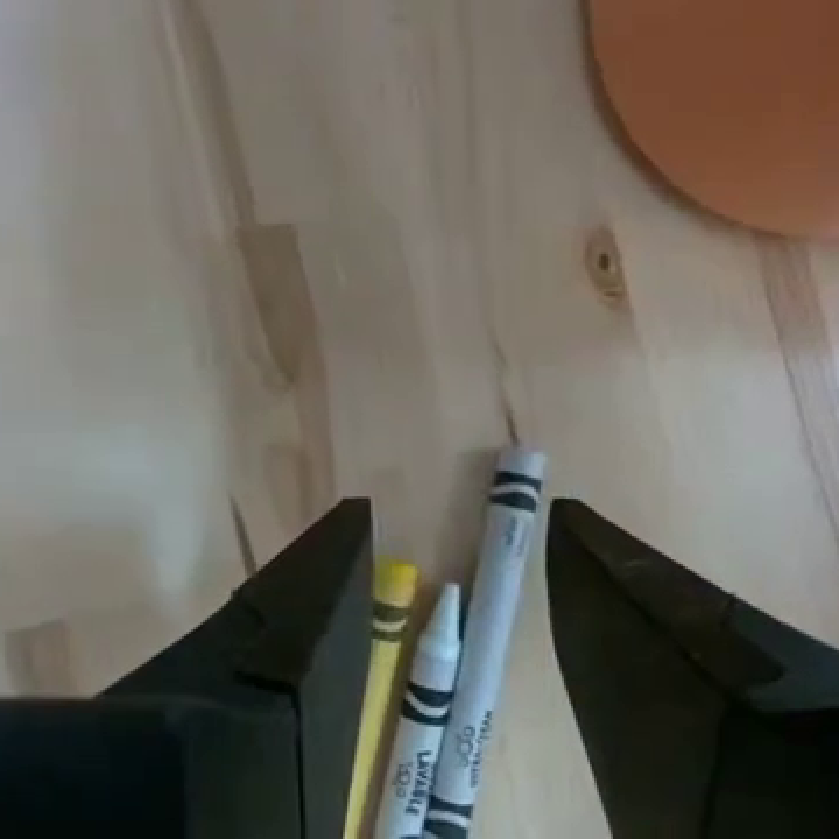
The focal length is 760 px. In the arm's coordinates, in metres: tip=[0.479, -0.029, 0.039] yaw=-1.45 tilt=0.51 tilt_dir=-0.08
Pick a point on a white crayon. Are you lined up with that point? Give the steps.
White crayon: pixel (525, 464)
Spot straight below the gripper: (438, 539)
Gap right in the picture ≈ 0.017 m
Gap up in the picture ≈ 0.014 m
Picture right, in the arm's axes = (cos(yaw), sin(yaw)) = (cos(-1.45), sin(-1.45)) = (0.121, -0.993)
Picture up, in the arm's axes = (-sin(yaw), cos(yaw)) = (0.993, 0.121)
Move = gap right · picture right + gap up · picture up = 0.017 · (0.121, -0.993) + 0.014 · (0.993, 0.121) = (0.016, -0.015) m
Target = tip + move = (0.479, -0.029) + (0.016, -0.015) = (0.495, -0.044) m
Length of the move = √(0.016² + (-0.015)²) = 0.022 m
Lined up (within 0.02 m)? 0.022 ≥ 0.02, so no
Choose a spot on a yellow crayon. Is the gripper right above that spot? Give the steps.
Yellow crayon: pixel (395, 581)
Spot straight below the gripper: (438, 539)
Gap right in the picture ≈ -0.009 m
Gap up in the picture ≈ -0.007 m
Picture right, in the arm's axes = (cos(yaw), sin(yaw)) = (cos(-1.45), sin(-1.45)) = (0.121, -0.993)
Picture up, in the arm's axes = (-sin(yaw), cos(yaw)) = (0.993, 0.121)
Move = gap right · picture right + gap up · picture up = -0.009 · (0.121, -0.993) + (-0.007) · (0.993, 0.121) = (-0.008, 0.008) m
Target = tip + move = (0.479, -0.029) + (-0.008, 0.008) = (0.471, -0.021) m
Length of the move = √((-0.008)² + 0.008²) = 0.011 m
Lined up (within 0.02 m)? 0.011 < 0.02, so yes
